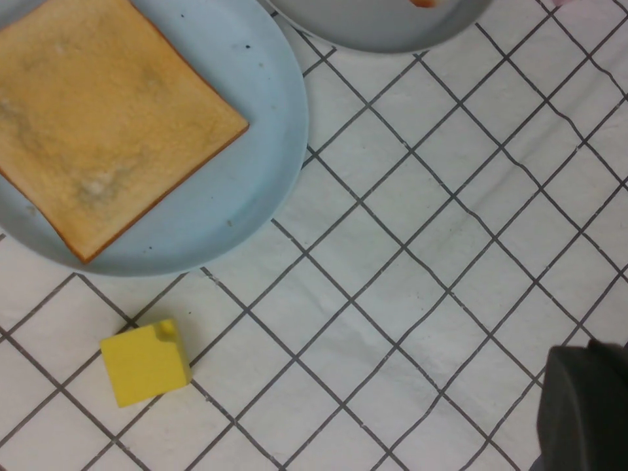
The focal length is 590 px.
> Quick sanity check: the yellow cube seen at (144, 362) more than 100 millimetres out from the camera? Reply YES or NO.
YES
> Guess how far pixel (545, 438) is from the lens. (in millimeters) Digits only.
110
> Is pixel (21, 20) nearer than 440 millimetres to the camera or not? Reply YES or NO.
YES
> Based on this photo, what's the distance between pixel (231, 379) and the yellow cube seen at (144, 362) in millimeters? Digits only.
57
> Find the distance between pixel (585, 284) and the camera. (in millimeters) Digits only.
381
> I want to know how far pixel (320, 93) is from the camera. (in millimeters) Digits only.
370
